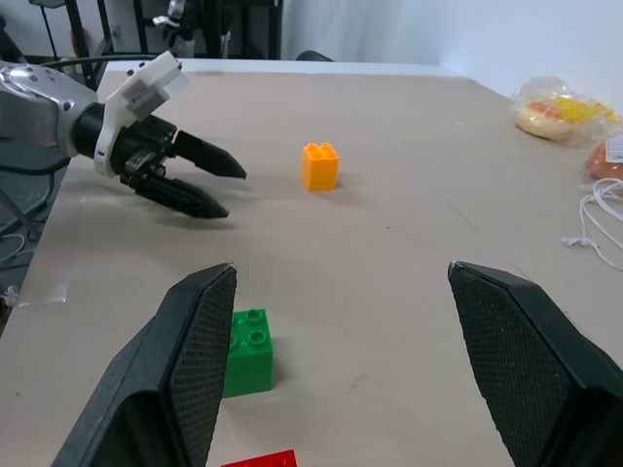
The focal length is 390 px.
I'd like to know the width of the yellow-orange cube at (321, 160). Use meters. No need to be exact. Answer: The true width of the yellow-orange cube at (321, 160) is 0.04 m.
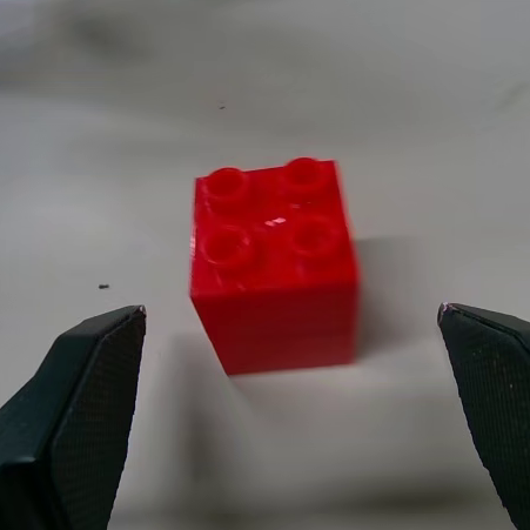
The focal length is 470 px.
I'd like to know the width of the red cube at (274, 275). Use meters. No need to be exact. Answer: The true width of the red cube at (274, 275) is 0.03 m.
